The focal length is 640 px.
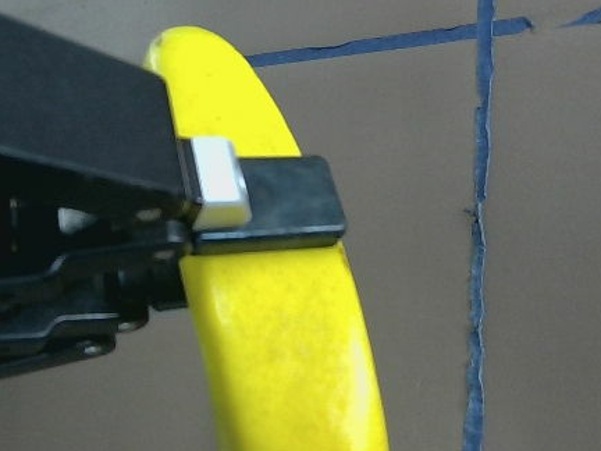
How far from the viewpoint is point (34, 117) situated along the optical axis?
108 millimetres

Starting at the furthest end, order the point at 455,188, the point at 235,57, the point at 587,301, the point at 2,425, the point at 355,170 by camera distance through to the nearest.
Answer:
the point at 2,425, the point at 355,170, the point at 455,188, the point at 587,301, the point at 235,57

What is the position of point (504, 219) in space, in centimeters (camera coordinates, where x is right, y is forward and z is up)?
(10.9, 35.7, 0.4)

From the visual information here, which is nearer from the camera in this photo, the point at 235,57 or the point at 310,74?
the point at 235,57

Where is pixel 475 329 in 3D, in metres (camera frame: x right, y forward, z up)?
(0.091, 0.353, -0.054)

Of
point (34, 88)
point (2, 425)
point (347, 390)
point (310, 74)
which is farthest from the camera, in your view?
point (2, 425)

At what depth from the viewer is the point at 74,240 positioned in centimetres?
13.2

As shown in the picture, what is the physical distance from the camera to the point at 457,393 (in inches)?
13.79

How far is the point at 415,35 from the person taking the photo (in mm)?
399

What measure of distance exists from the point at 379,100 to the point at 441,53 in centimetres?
4.6

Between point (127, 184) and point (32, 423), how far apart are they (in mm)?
417

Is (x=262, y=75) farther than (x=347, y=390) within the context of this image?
Yes

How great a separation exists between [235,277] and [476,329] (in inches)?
9.41

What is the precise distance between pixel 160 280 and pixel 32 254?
3.7 cm

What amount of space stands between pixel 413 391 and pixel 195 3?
32.0 centimetres

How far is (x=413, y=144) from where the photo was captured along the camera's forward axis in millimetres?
386

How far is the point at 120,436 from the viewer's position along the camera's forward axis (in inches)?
17.07

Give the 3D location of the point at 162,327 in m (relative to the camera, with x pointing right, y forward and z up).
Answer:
(-0.094, 0.436, -0.070)

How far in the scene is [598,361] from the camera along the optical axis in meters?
0.327

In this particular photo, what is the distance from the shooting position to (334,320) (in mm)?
143

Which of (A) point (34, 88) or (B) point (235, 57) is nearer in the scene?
(A) point (34, 88)

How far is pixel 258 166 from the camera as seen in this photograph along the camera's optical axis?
5.90 inches

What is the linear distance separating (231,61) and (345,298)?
71 millimetres
